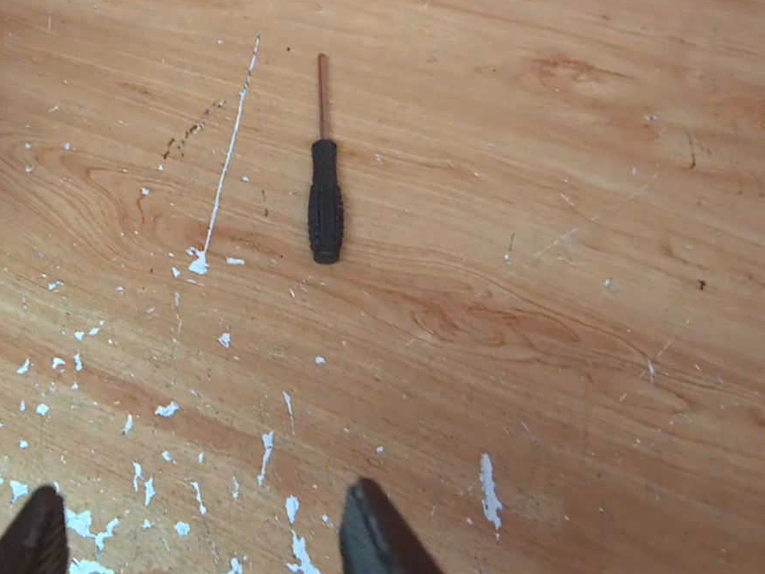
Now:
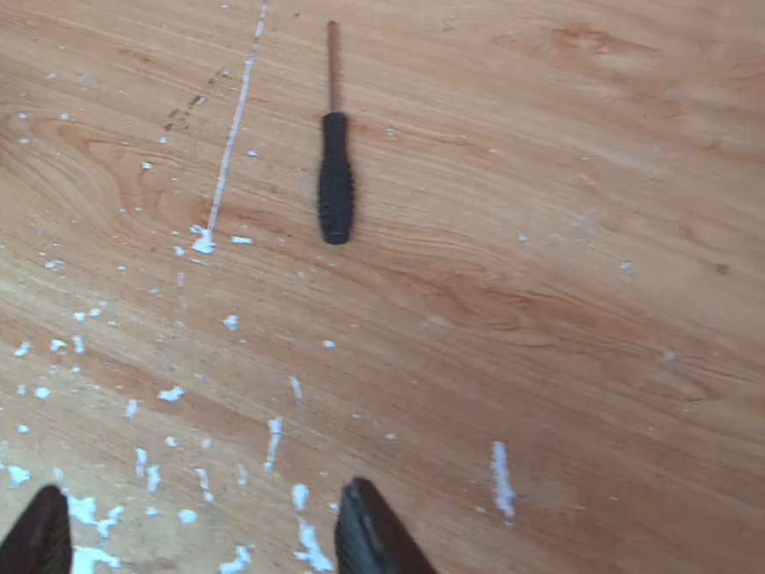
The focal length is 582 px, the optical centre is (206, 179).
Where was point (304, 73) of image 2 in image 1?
[295, 103]
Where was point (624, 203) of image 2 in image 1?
[605, 222]
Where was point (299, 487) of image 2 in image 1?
[291, 500]
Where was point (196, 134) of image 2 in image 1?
[192, 161]
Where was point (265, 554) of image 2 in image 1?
[258, 566]
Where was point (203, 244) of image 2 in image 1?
[198, 265]
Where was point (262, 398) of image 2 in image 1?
[255, 413]
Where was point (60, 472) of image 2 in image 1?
[58, 485]
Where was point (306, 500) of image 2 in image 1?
[298, 513]
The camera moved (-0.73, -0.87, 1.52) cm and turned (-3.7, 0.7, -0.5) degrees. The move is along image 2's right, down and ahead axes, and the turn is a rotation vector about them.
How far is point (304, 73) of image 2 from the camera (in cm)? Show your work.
Same point in image 1: (295, 103)
Lens distortion: small
Corrected for the turn = (295, 103) rotated by (3.7, -0.7, 0.5) degrees = (289, 65)
Parallax in x = 289 - 304 = -15 px
Pixels from centre = 289 - 206 = 83 px
Depth = (focal length × move right - pixels from centre × move ahead) / parallax = (582 × (-0.73) - 83 × 1.52) / (-15) = (-424.86 - 126.16) / (-15) = -551.02 / (-15) = 36.7 cm
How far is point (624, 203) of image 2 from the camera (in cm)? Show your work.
Same point in image 1: (605, 222)
Lens distortion: small
Corrected for the turn = (605, 222) rotated by (3.7, -0.7, 0.5) degrees = (593, 188)
Parallax in x = 593 - 624 = -31 px
Pixels from centre = 593 - 206 = 387 px
Depth = (focal length × move right - pixels from centre × move ahead) / parallax = (582 × (-0.73) - 387 × 1.52) / (-31) = (-424.86 - 588.24) / (-31) = -1013.1 / (-31) = 32.7 cm
